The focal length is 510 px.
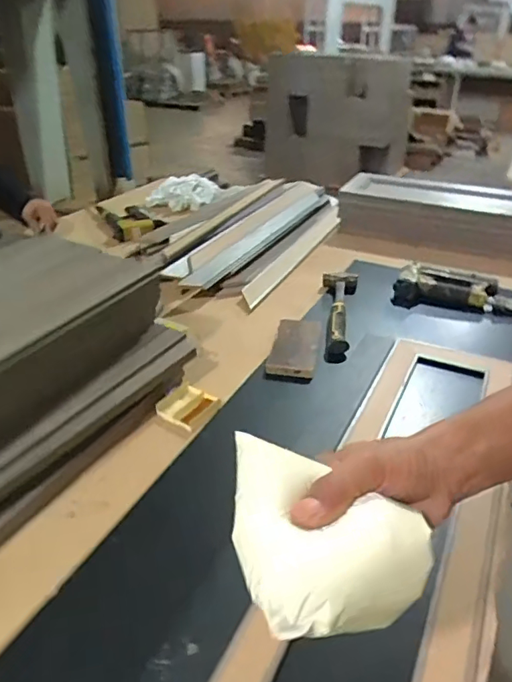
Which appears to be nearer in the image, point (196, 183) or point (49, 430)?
point (49, 430)

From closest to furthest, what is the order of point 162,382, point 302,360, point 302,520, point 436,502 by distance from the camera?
point 302,520 → point 436,502 → point 162,382 → point 302,360

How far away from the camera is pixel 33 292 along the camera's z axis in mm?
657

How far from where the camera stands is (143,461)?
0.652 metres

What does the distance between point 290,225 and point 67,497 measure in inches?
35.75

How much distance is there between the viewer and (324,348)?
0.850 meters

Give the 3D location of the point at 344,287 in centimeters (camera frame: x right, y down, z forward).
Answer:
(18.2, -11.1, 104.0)

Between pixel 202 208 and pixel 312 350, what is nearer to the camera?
pixel 312 350

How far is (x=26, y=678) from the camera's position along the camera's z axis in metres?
0.422

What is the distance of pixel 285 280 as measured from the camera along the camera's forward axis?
3.605 feet

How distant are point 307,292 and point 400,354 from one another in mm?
319

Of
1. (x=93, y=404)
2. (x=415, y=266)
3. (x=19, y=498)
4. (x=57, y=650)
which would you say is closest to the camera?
(x=57, y=650)

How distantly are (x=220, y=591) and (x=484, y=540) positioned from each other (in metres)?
0.265

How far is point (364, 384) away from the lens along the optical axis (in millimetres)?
757

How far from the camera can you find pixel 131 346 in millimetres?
725

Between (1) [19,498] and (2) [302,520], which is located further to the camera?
(1) [19,498]

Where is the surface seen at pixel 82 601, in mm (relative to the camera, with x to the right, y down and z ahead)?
(-161, 242, 471)

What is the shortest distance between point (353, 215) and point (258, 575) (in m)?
1.165

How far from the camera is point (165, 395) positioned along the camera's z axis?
2.435 ft

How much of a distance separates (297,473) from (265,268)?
83.7 centimetres

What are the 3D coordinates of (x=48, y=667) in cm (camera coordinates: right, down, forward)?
(-17.4, 27.4, 42.6)

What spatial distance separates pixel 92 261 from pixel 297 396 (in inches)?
14.53

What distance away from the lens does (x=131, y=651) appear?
0.435m
